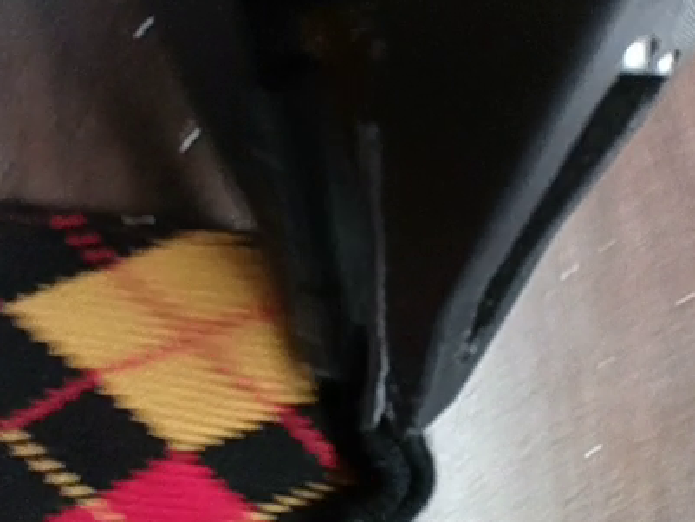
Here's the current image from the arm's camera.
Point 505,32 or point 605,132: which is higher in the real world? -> point 505,32
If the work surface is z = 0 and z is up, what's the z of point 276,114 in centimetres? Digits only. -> 3.9
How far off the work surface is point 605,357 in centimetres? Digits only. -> 0.0
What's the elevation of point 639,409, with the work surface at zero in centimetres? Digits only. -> 0.0
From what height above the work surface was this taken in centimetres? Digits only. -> 9.8
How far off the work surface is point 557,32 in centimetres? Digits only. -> 7.1
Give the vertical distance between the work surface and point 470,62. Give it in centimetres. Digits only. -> 6.4
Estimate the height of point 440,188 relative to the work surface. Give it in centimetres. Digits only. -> 5.4
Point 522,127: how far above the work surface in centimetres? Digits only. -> 6.5
